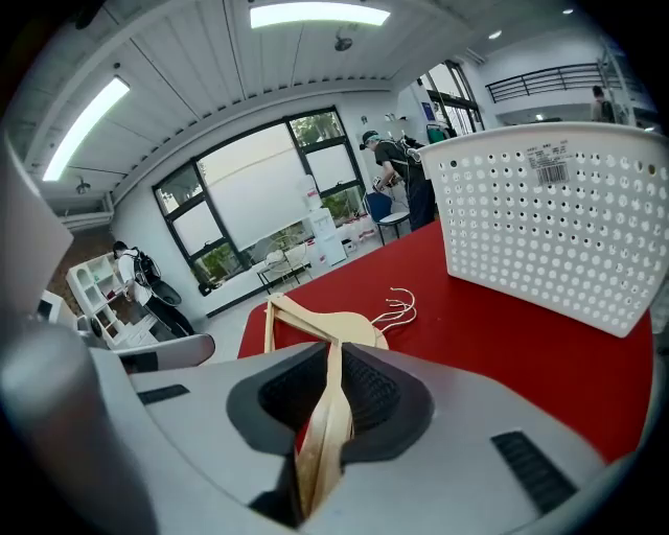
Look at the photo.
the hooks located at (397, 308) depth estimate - 0.243 m
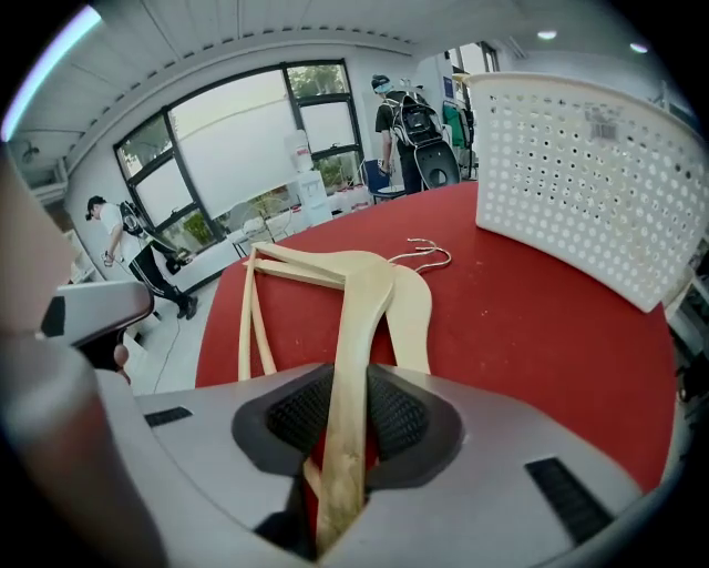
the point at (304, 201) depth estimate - 1.957 m
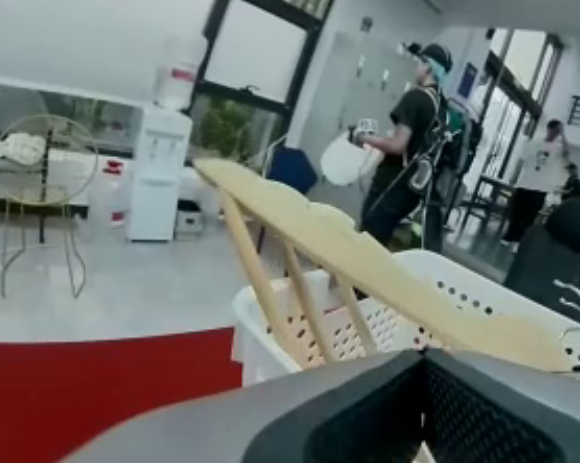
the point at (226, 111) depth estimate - 2.865 m
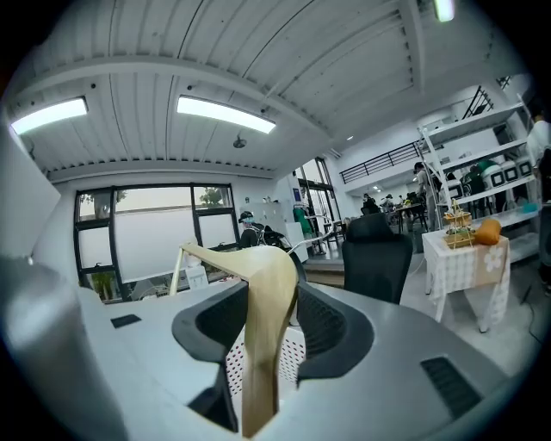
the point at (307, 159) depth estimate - 2.826 m
